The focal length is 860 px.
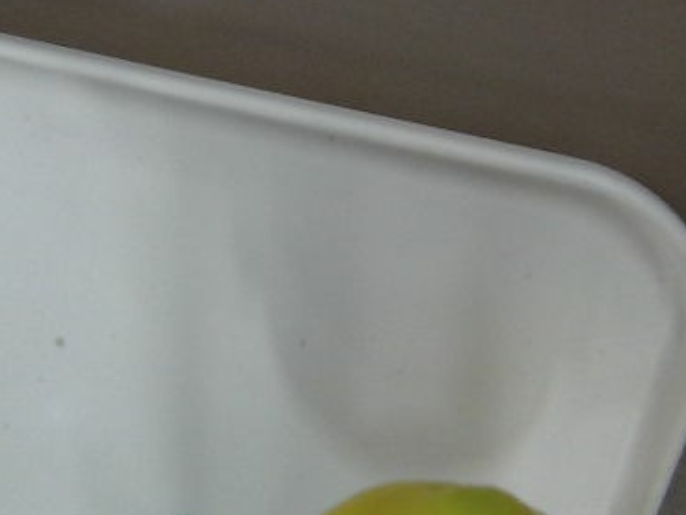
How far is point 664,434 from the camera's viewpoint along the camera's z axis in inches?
7.08

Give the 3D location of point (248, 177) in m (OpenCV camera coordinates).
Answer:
(-0.021, -0.018, 0.188)

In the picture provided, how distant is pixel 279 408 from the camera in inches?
8.53

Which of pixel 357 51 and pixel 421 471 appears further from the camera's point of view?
pixel 421 471

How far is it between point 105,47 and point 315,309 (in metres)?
0.074

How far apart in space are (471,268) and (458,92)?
3.8cm

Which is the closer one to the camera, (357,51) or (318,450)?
(357,51)

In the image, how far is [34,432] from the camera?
250mm

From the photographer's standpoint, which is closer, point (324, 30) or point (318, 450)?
point (324, 30)

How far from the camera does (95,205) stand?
0.205m

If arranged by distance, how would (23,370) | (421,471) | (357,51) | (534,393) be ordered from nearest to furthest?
(357,51) → (534,393) → (421,471) → (23,370)

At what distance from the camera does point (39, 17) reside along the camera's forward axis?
7.36 inches

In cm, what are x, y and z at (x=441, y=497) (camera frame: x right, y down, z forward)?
(1.6, 3.8, 13.7)

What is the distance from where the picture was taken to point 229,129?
7.22 inches

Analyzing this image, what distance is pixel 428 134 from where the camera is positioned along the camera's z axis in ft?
0.533

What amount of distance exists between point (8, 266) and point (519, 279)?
131 mm

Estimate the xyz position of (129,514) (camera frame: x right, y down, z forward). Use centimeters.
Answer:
(-6.2, 7.5, 25.4)

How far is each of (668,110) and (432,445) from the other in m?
0.096

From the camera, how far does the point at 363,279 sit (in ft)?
0.625

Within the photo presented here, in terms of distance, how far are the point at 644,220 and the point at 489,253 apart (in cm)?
3.3

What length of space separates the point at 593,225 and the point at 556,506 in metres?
0.073

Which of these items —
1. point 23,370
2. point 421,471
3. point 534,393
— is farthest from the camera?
point 23,370

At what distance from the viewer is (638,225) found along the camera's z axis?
161mm
